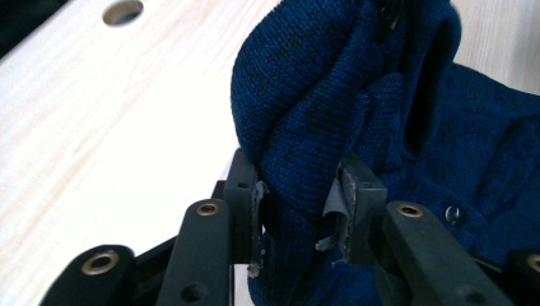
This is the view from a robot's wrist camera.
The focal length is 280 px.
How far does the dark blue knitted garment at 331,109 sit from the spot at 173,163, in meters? I'd say 0.177 m.
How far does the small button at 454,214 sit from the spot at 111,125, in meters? I'd say 0.280 m.
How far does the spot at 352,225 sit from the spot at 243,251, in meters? I'd say 0.032 m.
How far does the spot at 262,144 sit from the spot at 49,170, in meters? I'd say 0.238 m.
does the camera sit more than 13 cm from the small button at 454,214 yes
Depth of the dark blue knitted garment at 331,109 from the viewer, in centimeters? About 7.8 cm from the camera.
